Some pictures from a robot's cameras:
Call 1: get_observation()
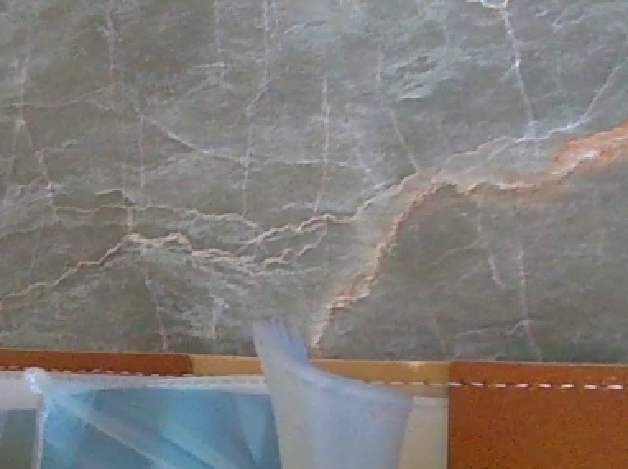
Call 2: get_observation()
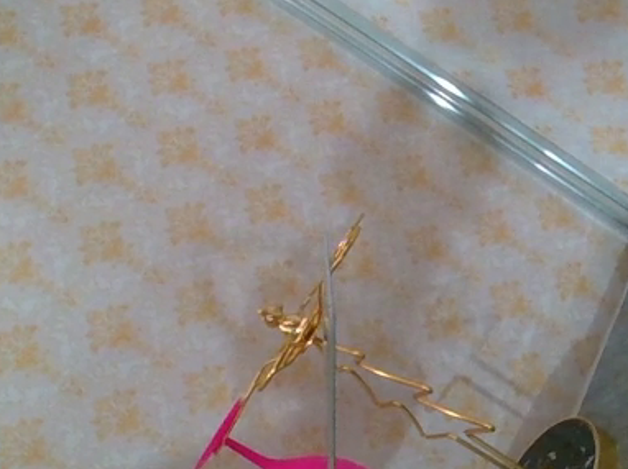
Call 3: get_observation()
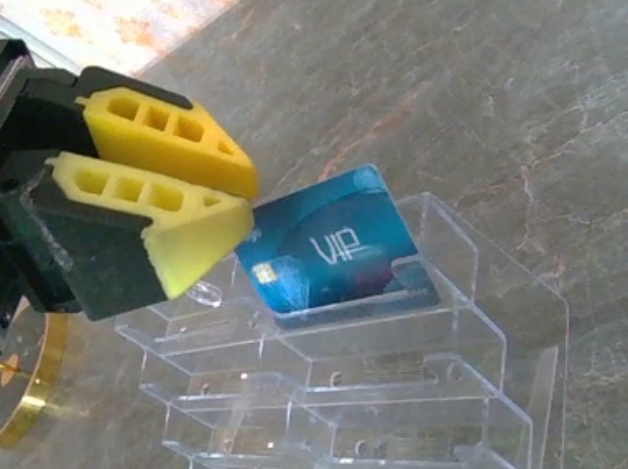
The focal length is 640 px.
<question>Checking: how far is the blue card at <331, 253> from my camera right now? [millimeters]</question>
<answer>approximately 234 millimeters</answer>
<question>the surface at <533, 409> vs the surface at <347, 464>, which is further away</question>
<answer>the surface at <347, 464></answer>
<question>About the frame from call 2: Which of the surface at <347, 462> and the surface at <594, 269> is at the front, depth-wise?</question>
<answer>the surface at <347, 462></answer>
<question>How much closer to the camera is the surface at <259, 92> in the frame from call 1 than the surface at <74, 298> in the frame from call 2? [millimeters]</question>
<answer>563 millimeters</answer>
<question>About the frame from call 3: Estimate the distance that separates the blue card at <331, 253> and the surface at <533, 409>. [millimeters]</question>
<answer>approximately 104 millimeters</answer>
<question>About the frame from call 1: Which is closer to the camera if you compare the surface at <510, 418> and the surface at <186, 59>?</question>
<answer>the surface at <510, 418></answer>
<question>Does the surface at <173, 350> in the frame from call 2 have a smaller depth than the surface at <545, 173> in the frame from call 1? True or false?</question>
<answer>false</answer>
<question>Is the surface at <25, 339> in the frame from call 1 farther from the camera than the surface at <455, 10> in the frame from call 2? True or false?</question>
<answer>false</answer>
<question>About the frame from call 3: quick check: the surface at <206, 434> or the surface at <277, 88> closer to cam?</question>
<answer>the surface at <206, 434></answer>
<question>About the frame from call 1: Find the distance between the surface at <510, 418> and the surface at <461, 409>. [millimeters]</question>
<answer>approximately 7 millimeters</answer>
